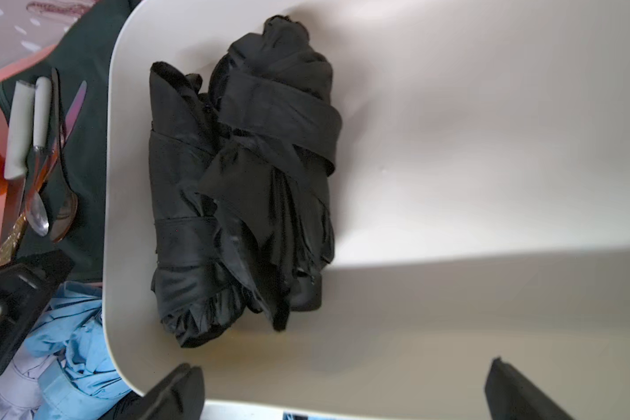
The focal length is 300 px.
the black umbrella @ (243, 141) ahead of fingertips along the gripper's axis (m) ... 0.117
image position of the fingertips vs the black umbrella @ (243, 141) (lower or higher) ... lower
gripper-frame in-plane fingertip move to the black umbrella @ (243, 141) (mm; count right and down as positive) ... -61, -40
